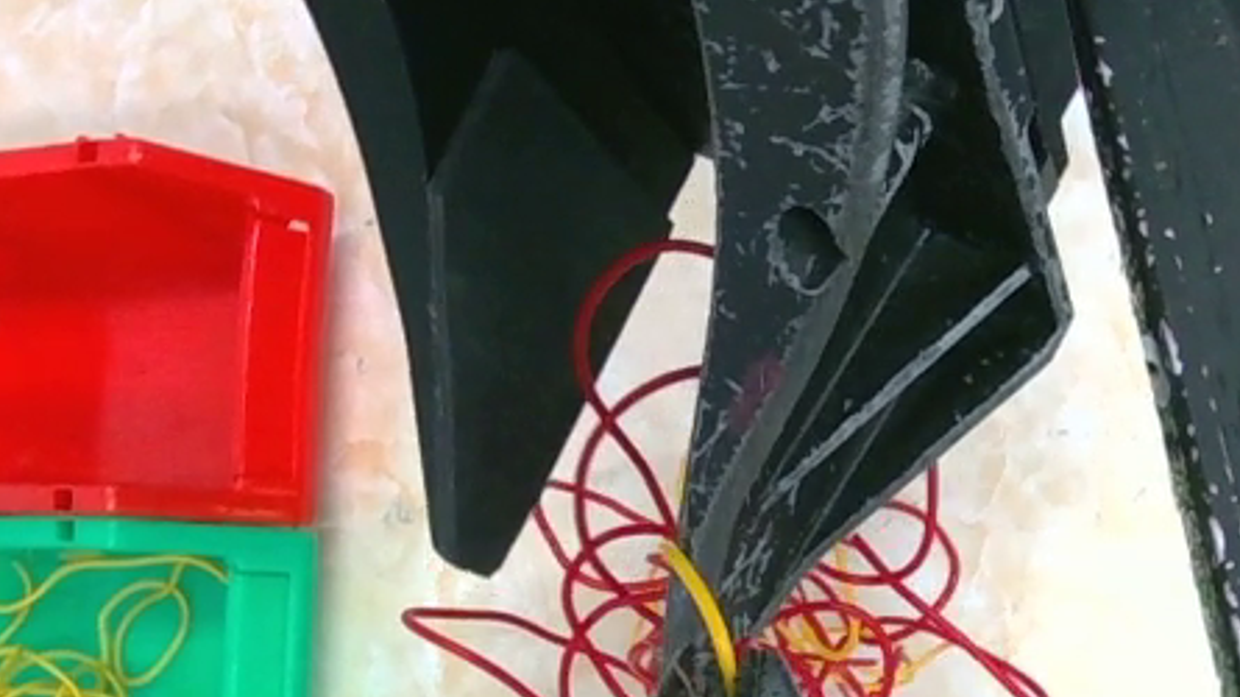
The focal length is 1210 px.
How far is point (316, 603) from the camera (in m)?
0.447
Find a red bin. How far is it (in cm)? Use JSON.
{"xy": [51, 302], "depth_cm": 47.4}
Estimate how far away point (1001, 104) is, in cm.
12.5
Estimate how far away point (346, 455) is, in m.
0.448
